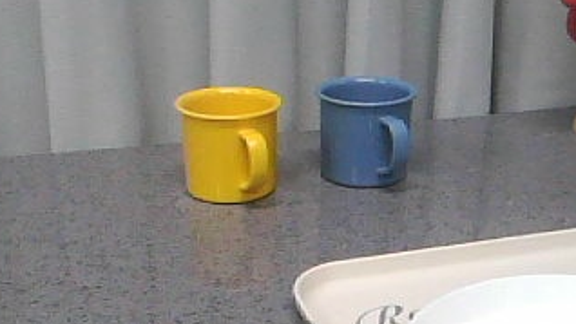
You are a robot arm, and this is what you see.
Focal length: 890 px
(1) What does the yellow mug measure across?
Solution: around 6.7 centimeters
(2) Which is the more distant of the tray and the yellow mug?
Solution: the yellow mug
